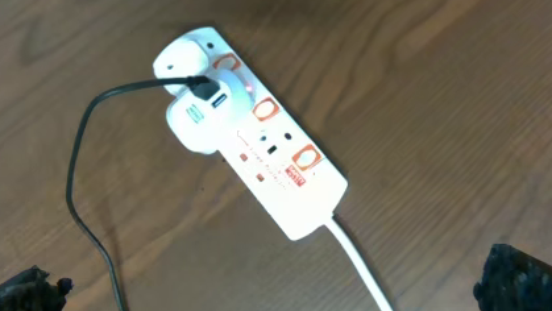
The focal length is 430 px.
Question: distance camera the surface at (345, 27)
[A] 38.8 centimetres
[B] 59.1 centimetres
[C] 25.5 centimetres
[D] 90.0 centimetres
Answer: A

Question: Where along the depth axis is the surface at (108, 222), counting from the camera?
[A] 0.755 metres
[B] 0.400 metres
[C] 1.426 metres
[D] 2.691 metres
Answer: B

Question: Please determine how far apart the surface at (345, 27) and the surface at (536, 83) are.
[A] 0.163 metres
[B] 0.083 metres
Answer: A

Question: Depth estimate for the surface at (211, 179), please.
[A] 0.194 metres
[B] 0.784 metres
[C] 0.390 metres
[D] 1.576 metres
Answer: C

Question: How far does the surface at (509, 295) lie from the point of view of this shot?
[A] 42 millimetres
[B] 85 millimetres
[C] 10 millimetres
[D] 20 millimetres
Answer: B

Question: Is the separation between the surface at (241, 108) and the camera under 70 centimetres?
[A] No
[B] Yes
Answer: B

